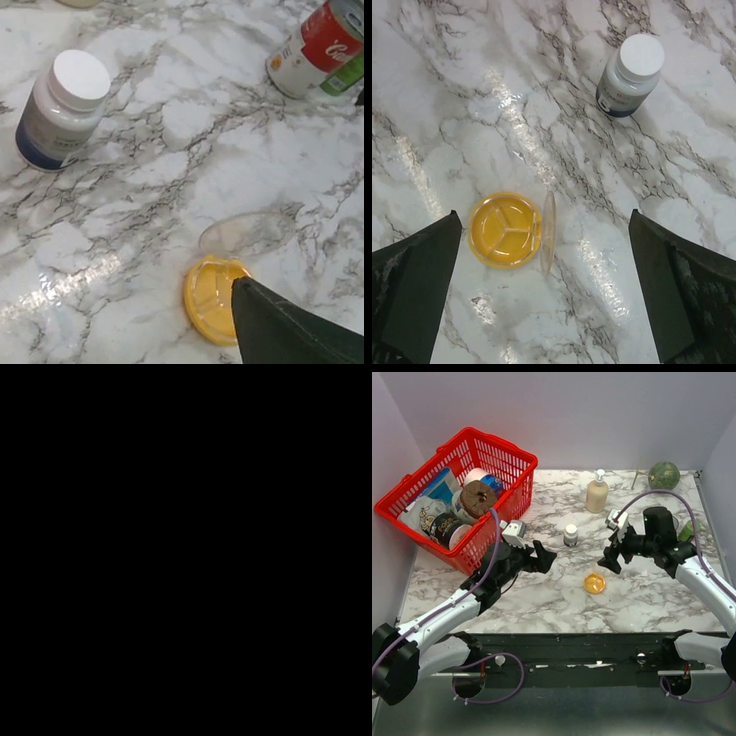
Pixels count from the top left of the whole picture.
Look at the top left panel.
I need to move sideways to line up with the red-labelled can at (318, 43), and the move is 21.0 cm right.
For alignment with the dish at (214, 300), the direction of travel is right.
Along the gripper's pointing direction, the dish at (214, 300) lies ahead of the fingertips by 10.5 cm.
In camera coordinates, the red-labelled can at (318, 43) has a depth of 45.6 cm.
